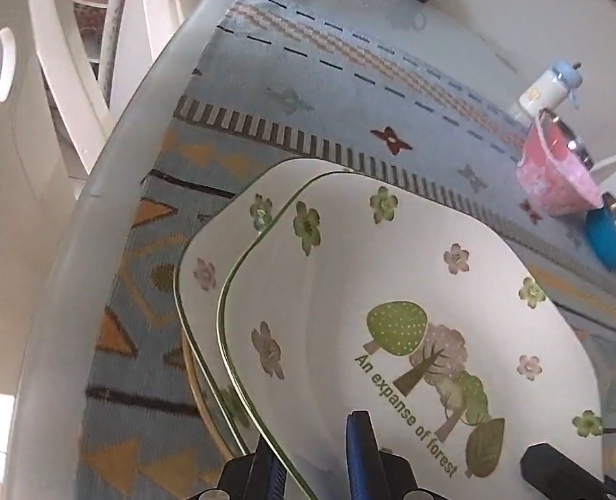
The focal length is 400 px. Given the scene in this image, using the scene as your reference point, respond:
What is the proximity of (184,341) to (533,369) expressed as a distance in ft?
0.581

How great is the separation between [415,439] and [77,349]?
0.151 m

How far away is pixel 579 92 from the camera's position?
1.088 m

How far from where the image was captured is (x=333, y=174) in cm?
17.5

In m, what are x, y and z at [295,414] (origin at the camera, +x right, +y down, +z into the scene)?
(-0.004, 0.048, 0.110)

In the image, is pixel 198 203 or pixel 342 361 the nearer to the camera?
pixel 342 361

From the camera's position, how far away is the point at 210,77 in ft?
0.993

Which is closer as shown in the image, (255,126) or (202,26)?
(255,126)

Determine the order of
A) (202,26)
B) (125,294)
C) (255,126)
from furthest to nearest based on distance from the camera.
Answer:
(202,26) > (255,126) > (125,294)

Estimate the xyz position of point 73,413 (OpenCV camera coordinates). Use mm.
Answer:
(-101, 65, 138)

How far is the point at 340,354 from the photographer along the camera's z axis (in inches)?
5.82

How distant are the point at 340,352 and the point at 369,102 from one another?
30.6 centimetres

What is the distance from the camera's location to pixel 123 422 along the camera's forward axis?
14.6 centimetres

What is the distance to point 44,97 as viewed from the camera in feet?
0.835

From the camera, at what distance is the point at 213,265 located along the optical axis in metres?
0.148

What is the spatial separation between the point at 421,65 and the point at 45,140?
48.8cm

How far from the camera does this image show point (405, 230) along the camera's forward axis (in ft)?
0.648

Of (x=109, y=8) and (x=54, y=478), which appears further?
(x=109, y=8)

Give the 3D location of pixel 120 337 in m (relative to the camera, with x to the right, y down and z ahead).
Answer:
(-0.086, 0.038, 0.166)

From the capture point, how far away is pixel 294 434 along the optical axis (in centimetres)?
10.3

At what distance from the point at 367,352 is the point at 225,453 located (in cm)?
7.6

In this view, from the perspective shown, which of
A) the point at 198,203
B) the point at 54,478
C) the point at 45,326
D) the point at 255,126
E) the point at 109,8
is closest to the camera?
the point at 54,478

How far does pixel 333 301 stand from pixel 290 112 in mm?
209
